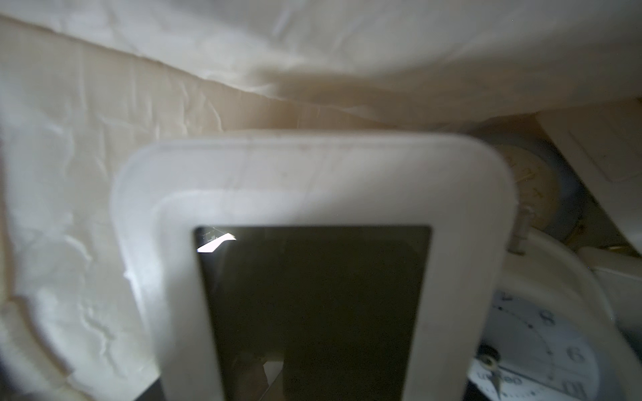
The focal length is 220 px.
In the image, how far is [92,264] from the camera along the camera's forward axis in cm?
7.8

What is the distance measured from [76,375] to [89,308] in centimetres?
2.2

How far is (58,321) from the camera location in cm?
7.8

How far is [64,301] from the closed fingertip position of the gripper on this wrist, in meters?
0.091

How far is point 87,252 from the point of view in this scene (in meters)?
0.080

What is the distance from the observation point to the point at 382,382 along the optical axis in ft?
0.201

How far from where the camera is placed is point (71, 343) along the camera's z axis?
76 millimetres

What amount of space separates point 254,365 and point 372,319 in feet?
0.110

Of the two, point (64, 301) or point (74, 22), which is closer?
point (74, 22)

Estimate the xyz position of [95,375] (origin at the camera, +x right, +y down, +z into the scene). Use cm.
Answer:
(-8.0, 6.1, 8.2)

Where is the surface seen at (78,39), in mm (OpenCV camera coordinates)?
(-66, -41, 63)

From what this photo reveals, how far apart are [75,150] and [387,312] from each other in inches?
3.82

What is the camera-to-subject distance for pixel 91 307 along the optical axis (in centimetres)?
8.2

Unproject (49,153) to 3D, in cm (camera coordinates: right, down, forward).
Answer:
(-7.5, -1.1, 6.3)

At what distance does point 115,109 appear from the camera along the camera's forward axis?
68mm

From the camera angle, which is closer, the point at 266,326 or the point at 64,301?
the point at 266,326

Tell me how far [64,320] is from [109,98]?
0.073 metres

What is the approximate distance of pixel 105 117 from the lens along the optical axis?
0.067 metres

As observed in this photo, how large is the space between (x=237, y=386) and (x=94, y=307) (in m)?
0.064

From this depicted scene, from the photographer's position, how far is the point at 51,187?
6.7 centimetres

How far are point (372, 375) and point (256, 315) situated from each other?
3.6 cm

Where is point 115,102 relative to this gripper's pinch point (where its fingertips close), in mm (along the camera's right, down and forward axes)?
(-61, -77, -28)
